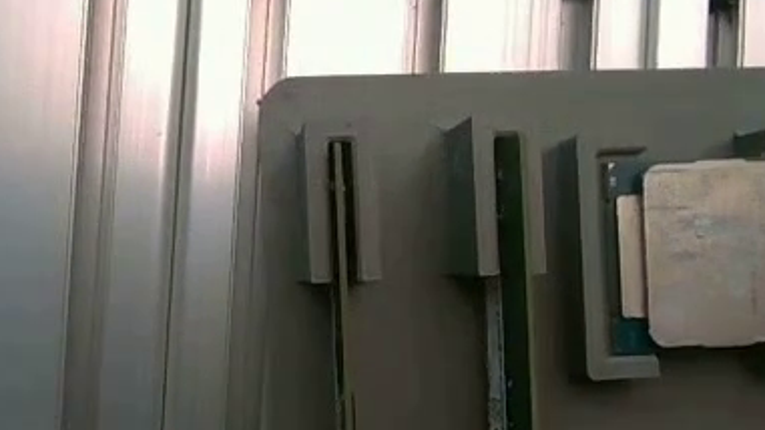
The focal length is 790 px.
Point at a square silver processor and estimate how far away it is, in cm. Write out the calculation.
Location: (727, 224)
Edge pixels: (725, 161), (733, 344)
Apparent size = √((733 − 725)² + (344 − 161)²) = 183 px
Actual size ≈ 4.3 cm
Depth = focal length × actual size / apparent size = 790 × 4.3 / 183 = 18.6 cm
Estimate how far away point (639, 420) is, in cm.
19.4
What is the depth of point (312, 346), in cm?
19.1
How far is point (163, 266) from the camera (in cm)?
19.6
